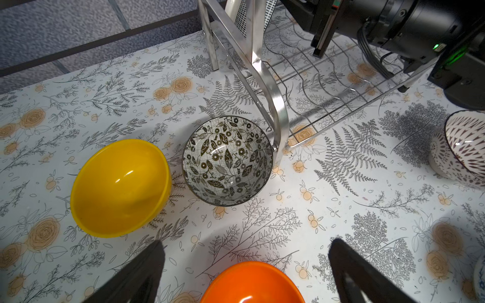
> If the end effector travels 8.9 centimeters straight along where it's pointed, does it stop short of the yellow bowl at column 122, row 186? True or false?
true
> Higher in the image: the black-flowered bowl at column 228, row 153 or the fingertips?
the black-flowered bowl at column 228, row 153
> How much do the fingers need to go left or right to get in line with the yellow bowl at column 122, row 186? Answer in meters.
left: 0.175
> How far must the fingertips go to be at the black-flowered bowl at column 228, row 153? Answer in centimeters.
18.6
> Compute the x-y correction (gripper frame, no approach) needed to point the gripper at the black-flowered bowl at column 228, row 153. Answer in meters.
left: 0.027, then down: 0.039
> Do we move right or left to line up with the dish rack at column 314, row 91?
right
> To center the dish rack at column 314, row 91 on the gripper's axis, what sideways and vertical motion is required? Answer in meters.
right: 0.139, then up: 0.033
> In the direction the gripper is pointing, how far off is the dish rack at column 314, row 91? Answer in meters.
0.293
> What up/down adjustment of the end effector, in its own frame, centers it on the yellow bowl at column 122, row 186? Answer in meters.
down: 0.064
